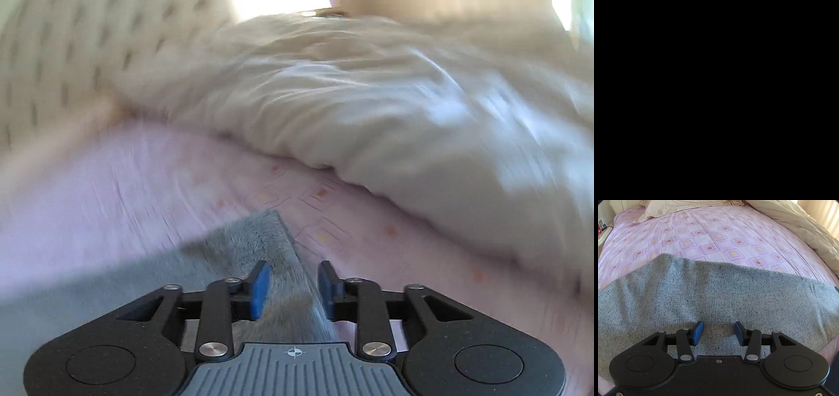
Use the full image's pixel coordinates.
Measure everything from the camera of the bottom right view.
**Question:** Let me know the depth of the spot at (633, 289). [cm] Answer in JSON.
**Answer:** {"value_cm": 15.7}

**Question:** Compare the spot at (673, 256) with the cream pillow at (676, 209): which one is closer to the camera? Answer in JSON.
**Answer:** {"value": "spot at (673, 256)"}

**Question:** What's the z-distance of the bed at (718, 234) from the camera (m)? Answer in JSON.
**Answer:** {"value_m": 0.275}

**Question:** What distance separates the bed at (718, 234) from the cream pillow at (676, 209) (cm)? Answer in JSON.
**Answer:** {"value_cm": 36.1}

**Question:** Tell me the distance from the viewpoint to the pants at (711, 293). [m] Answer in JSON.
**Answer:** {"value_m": 0.177}

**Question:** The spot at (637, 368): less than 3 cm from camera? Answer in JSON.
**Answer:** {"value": false}

